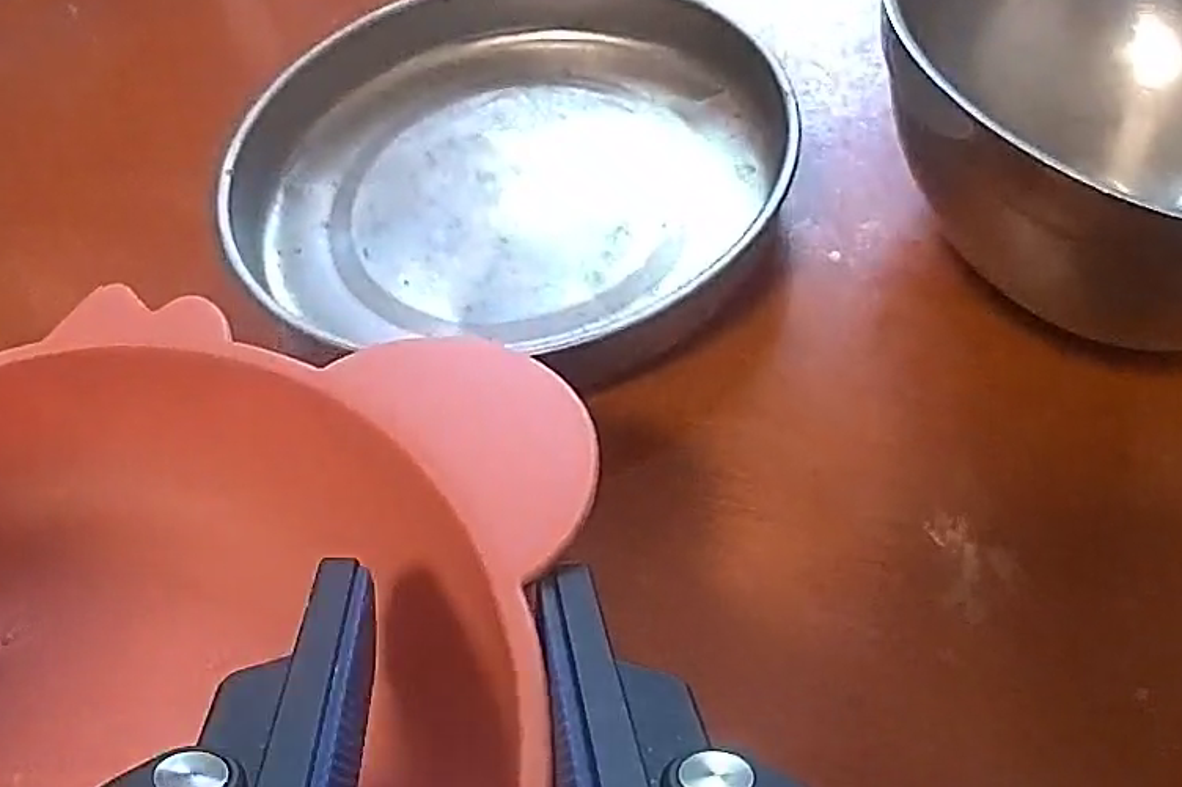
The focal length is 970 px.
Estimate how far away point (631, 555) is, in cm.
17.5
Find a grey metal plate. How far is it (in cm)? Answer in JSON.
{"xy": [554, 167], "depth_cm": 24.1}
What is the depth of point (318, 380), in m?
0.142
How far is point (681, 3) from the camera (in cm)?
24.3
